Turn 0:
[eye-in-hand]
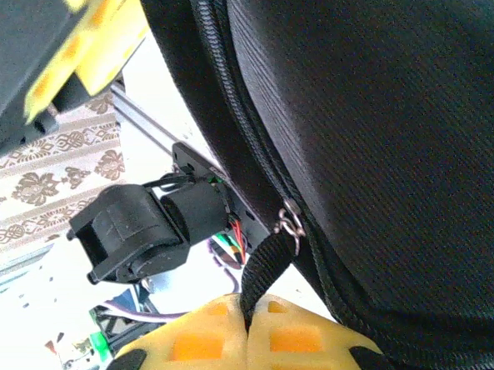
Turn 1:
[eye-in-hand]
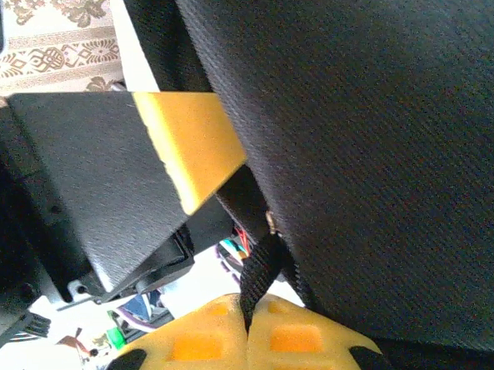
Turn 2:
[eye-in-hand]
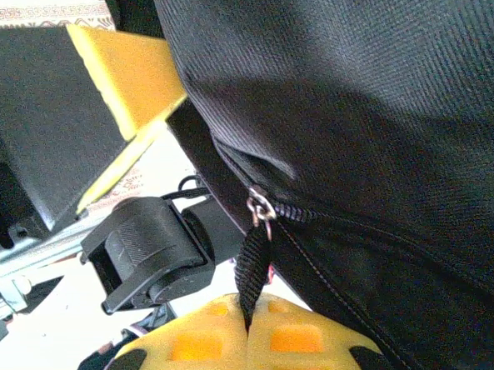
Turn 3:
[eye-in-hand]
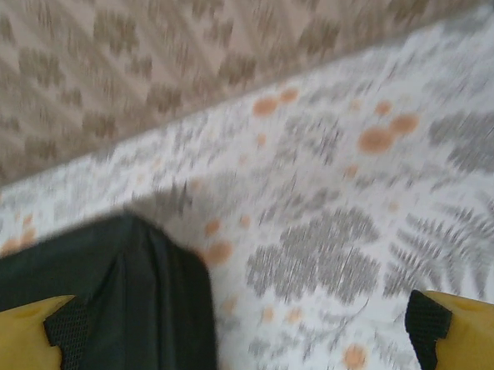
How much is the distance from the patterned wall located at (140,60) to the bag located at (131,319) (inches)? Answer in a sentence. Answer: The distance of the patterned wall located at (140,60) from the bag located at (131,319) is about 15.7in.
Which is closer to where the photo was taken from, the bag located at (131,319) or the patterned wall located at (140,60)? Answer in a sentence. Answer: Out of the bag located at (131,319) and the patterned wall located at (140,60), closest to the camera is the bag.
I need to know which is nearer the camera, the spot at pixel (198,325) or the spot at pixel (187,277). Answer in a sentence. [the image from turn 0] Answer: Of the two, the spot at pixel (198,325) and the spot at pixel (187,277), the one nearest the camera is the spot at pixel (198,325).
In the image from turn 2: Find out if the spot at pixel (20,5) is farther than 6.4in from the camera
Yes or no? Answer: Yes
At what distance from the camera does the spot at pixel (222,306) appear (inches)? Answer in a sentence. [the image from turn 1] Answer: The spot at pixel (222,306) lies at roughly 3.2in from the camera.
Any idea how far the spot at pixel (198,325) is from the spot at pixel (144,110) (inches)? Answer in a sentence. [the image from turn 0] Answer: The direct distance between the spot at pixel (198,325) and the spot at pixel (144,110) works out to 17.4in.
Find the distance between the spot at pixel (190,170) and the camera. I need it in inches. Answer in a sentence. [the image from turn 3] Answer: Along the camera's viewing axis, the spot at pixel (190,170) is 19.6in out.
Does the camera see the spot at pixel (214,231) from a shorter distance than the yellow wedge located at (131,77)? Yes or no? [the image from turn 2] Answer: No
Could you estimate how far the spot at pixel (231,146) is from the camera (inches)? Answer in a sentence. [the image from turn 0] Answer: The spot at pixel (231,146) sits 4.7in from the camera.
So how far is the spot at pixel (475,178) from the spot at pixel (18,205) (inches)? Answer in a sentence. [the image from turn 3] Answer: The spot at pixel (475,178) and the spot at pixel (18,205) sit about 28.6in from each other.
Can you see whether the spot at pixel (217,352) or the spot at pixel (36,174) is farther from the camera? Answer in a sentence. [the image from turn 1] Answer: Depth comparison of the spot at pixel (217,352) and the spot at pixel (36,174): the farther is the spot at pixel (36,174).
